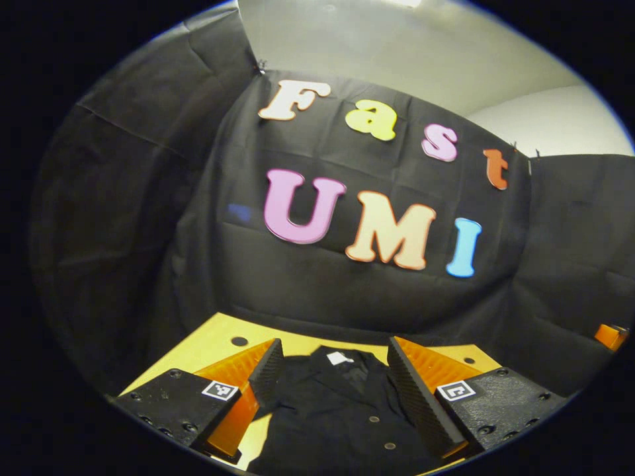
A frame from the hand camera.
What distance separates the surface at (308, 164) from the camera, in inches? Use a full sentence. The camera sees the surface at (308, 164) at a depth of 31.1 in.
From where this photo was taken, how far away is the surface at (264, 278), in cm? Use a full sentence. Measured from the camera, the surface at (264, 278) is 79.0 cm away.
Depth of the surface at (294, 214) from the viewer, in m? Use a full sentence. The surface at (294, 214) is at a depth of 0.793 m.
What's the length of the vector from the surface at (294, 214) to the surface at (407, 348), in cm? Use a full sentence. The actual distance between the surface at (294, 214) and the surface at (407, 348) is close to 72.2 cm.
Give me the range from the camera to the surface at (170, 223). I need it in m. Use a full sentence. In camera coordinates, the surface at (170, 223) has a depth of 0.668 m.
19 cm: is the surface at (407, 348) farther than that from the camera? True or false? False
